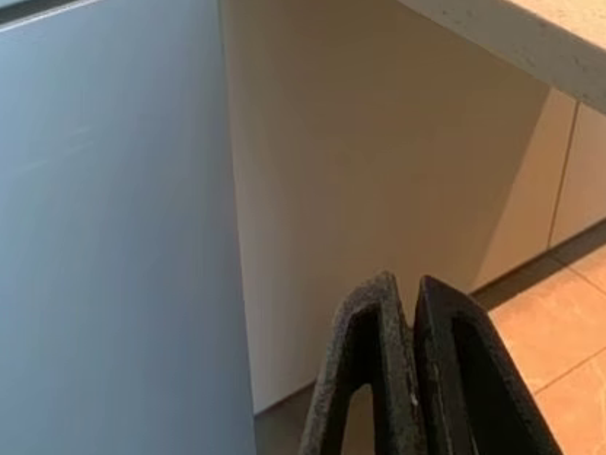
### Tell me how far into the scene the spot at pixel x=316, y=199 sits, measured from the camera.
About 45.3 in.

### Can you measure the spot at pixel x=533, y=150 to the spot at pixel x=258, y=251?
About 18.9 in.

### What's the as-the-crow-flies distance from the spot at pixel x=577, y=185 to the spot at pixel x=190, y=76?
About 33.3 in.

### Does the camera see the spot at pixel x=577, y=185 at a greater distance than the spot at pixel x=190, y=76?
Yep.

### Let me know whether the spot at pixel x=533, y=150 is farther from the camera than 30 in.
Yep.

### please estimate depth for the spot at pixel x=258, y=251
About 44.8 in.

